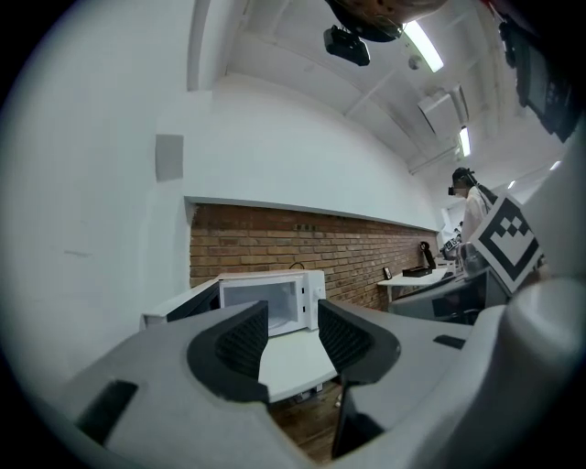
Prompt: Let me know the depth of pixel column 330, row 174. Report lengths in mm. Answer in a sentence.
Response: The camera sees pixel column 330, row 174 at a depth of 1143 millimeters.

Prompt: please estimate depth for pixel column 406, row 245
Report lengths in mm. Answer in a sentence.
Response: The distance between the lens and pixel column 406, row 245 is 1904 millimeters.

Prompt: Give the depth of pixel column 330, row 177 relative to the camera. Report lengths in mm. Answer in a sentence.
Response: The depth of pixel column 330, row 177 is 1142 millimeters.

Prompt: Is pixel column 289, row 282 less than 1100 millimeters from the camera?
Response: yep

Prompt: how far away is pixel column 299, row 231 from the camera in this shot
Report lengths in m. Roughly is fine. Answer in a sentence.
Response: The distance from the camera to pixel column 299, row 231 is 1.05 meters.

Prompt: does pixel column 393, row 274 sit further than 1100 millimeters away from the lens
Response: yep

